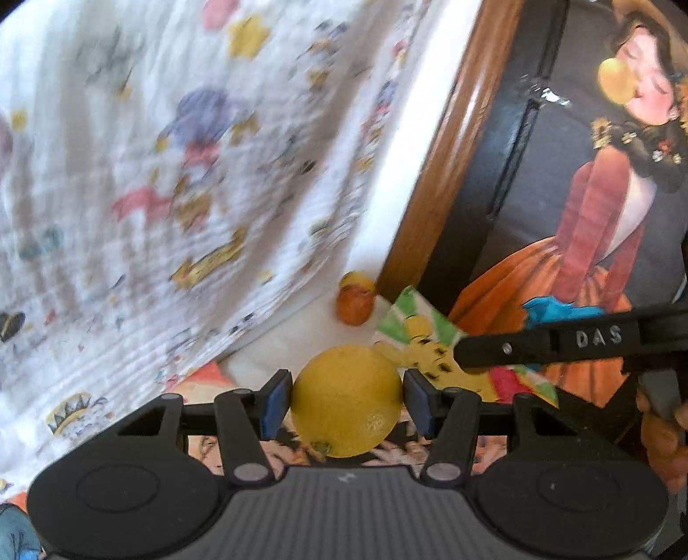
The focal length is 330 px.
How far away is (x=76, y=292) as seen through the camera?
0.12m

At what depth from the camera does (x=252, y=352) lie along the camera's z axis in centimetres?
38.1

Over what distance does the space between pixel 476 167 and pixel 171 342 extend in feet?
2.37

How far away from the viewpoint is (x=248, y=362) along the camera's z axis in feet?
1.19

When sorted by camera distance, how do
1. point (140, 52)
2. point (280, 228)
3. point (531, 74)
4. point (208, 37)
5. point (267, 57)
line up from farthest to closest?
point (531, 74)
point (280, 228)
point (267, 57)
point (208, 37)
point (140, 52)

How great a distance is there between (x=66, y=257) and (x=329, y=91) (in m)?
0.22

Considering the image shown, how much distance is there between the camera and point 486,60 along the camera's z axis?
1.431 ft

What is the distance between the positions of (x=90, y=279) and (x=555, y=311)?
34.43 inches

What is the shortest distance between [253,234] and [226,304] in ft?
0.23

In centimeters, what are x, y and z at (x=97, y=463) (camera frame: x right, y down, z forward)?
(-5.5, 3.9, 4.9)

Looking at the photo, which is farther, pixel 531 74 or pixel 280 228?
pixel 531 74

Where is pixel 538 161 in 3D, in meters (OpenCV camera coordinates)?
(0.450, -0.280, 0.633)

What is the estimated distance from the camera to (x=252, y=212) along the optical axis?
0.749 feet

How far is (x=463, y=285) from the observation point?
0.78 meters

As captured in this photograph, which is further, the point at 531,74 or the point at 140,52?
the point at 531,74

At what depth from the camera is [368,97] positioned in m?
0.33

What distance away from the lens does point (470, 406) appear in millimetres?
86
